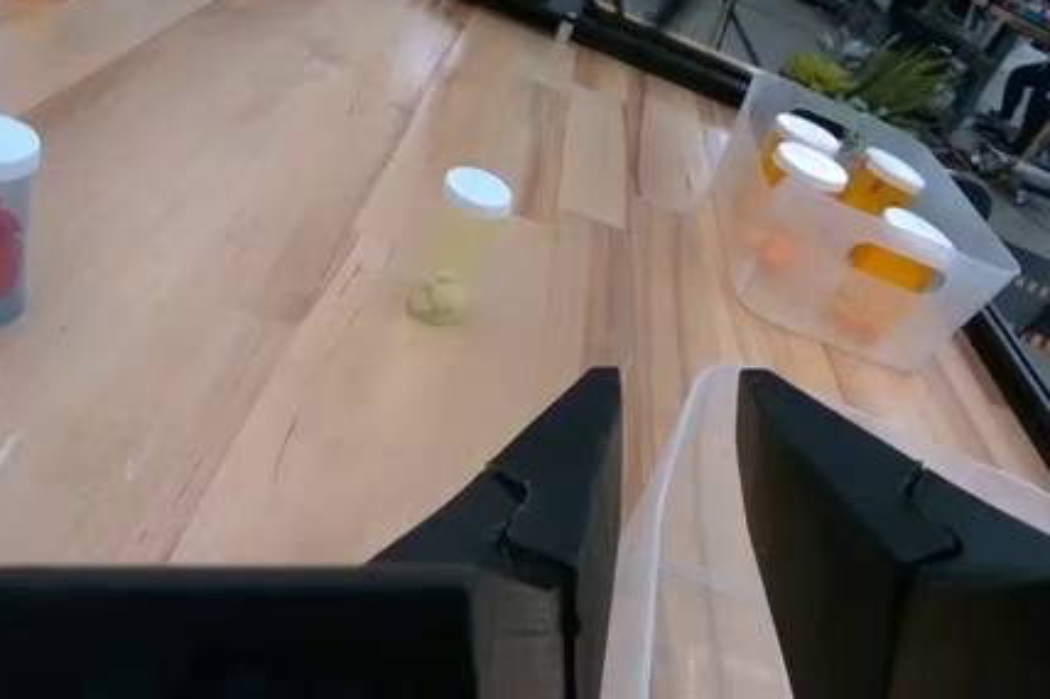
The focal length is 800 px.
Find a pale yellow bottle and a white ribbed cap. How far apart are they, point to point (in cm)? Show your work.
Pale yellow bottle: at (479, 197), depth ≈ 30.1 cm
White ribbed cap: at (800, 160), depth ≈ 46.2 cm
Gap across the image ≈ 16.3 cm
Depth gap = 46.2 - 30.1 = 16.1 cm
Distance = √(gap across the image² + depth gap²) = √(16.3² + 16.1²) = 22.9 cm
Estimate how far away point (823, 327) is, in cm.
44.6
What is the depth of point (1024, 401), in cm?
48.3
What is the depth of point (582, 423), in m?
0.087
